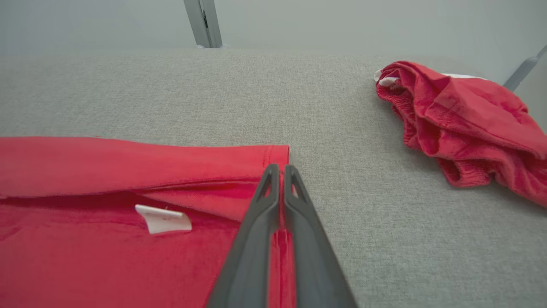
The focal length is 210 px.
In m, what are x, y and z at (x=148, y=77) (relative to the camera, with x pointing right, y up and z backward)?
(-0.159, 0.097, -0.268)

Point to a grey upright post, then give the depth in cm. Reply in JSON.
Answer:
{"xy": [203, 23], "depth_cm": 56.9}

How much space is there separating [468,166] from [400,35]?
1.866 feet

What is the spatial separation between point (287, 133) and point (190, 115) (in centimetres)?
10.3

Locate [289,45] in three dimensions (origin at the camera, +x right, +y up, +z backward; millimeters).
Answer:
(49, 309, -601)

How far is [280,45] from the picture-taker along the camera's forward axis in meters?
0.60

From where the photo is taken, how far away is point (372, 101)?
235mm

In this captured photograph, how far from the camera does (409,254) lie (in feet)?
0.46

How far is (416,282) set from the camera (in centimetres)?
12.9

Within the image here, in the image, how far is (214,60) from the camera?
30.2 cm

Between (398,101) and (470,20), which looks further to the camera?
(470,20)

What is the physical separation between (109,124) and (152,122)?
0.153 ft

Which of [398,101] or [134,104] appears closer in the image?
[398,101]

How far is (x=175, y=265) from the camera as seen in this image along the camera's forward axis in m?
0.13

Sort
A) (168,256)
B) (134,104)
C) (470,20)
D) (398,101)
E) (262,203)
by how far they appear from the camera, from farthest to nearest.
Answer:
1. (470,20)
2. (134,104)
3. (398,101)
4. (168,256)
5. (262,203)

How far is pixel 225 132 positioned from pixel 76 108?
183 millimetres

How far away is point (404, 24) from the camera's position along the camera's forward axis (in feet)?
1.79

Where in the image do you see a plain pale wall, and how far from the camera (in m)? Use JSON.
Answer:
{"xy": [342, 21], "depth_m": 0.549}

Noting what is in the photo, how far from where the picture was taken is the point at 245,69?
0.28 metres
